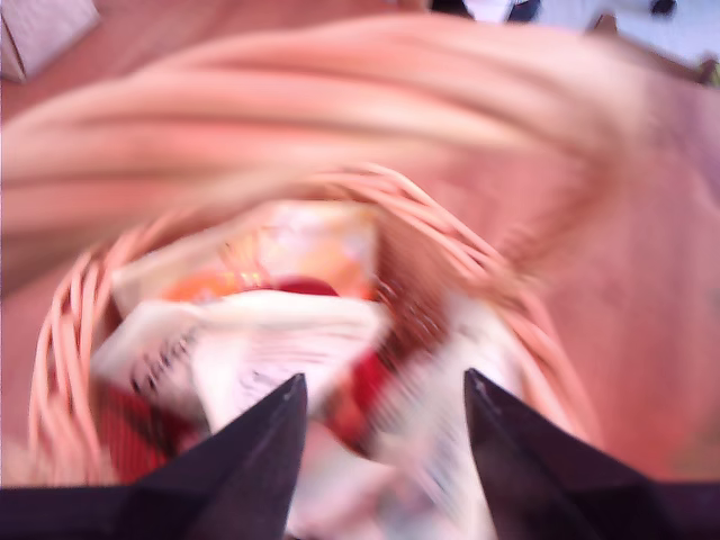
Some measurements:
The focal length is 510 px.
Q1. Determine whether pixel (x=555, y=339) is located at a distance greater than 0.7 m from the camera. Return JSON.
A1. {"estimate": false}

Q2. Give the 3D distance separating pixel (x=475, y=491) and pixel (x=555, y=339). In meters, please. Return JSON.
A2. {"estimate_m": 0.173}

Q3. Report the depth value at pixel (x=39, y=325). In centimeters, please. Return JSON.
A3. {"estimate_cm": 32.9}

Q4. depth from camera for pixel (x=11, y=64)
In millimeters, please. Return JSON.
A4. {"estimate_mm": 435}

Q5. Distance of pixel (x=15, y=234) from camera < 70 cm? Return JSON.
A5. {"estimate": true}

